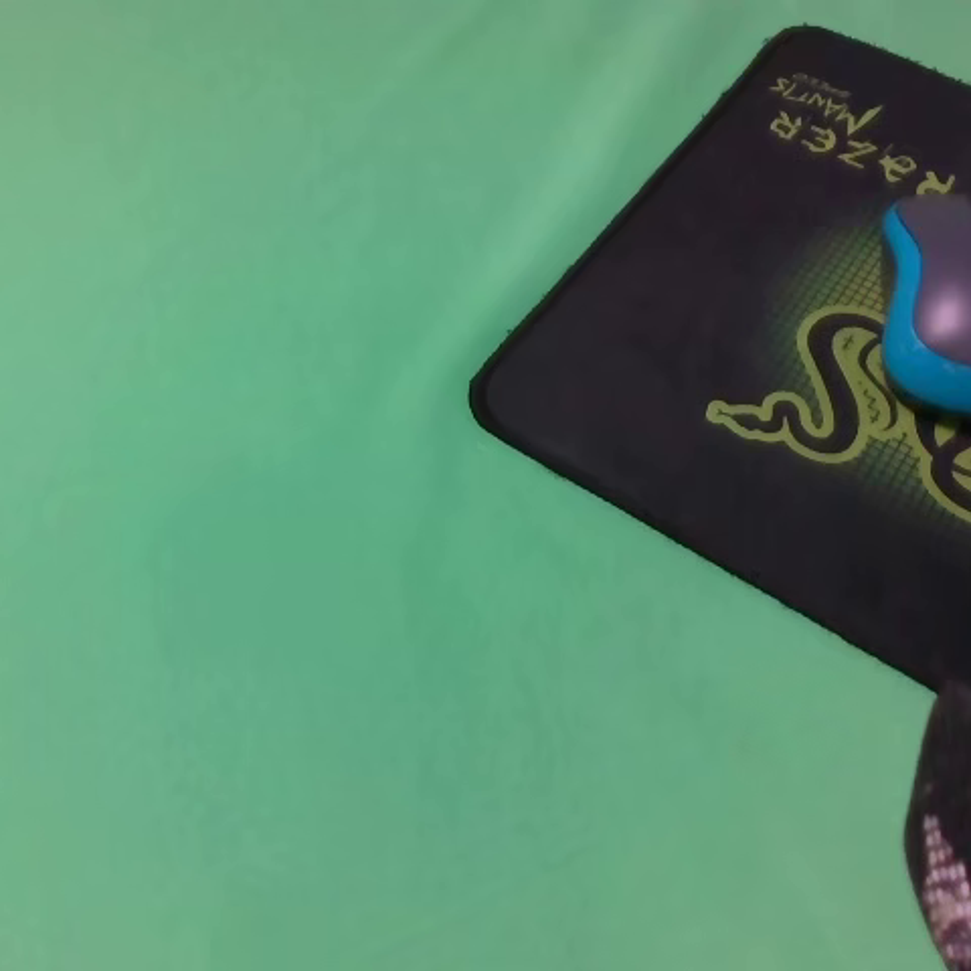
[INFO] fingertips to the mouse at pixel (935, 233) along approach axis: 316 mm
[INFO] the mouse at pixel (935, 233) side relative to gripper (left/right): Right
